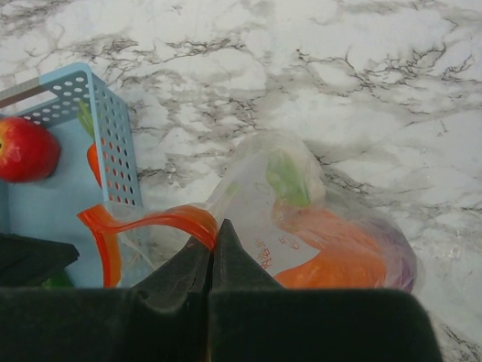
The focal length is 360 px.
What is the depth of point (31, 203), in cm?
46.3
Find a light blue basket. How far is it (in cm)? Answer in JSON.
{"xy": [41, 209], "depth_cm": 45.7}
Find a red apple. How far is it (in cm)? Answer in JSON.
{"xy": [21, 150], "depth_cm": 40.1}
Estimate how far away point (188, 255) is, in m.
0.103
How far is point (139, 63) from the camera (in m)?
0.455
